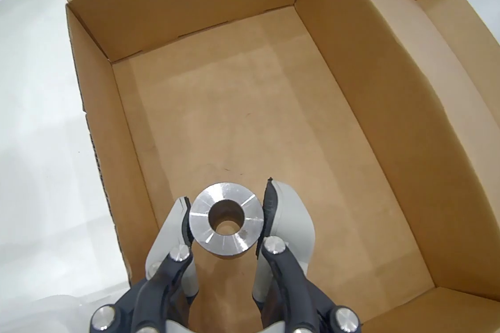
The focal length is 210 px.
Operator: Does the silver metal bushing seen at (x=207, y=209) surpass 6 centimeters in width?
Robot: No
